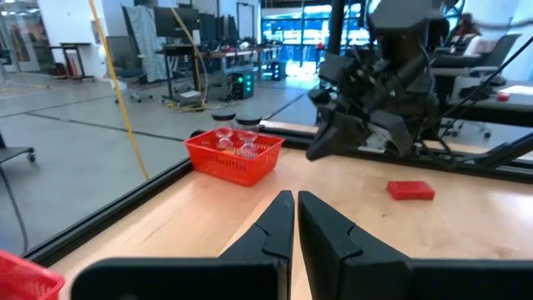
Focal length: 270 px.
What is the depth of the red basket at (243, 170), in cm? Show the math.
Actual size ~ 16.1 cm
Edge pixels: (186, 147), (275, 164)
Apparent size = sqrt((275 - 186)**2 + (164 - 147)**2) = 91 px
Distance = focal length * actual size / apparent size = 270 * 16.1 / 91 = 47.8 cm
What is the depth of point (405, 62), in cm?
33.2
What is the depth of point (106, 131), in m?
3.283
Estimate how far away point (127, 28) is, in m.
4.630
